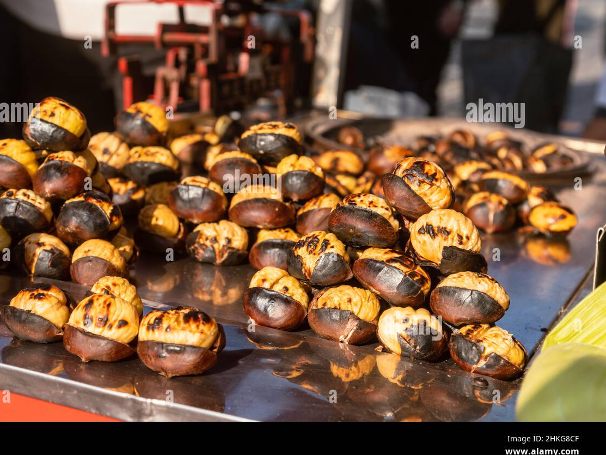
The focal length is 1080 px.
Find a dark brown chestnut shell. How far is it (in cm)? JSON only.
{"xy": [273, 309], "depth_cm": 52.6}
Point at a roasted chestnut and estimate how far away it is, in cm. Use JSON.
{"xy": [179, 341], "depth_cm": 47.5}
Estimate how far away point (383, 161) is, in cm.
77.0
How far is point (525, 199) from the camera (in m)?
0.732
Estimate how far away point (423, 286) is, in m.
0.508
